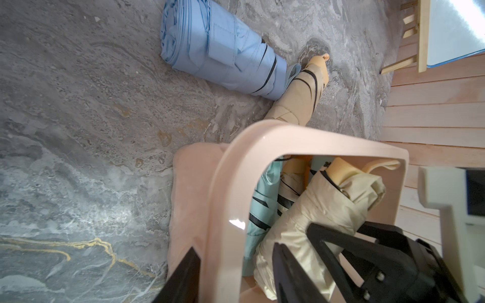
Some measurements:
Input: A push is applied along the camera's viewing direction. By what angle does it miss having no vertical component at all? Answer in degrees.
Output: 52 degrees
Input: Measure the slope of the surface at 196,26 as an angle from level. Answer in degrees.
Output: 13 degrees
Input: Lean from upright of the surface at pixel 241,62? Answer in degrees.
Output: 66 degrees
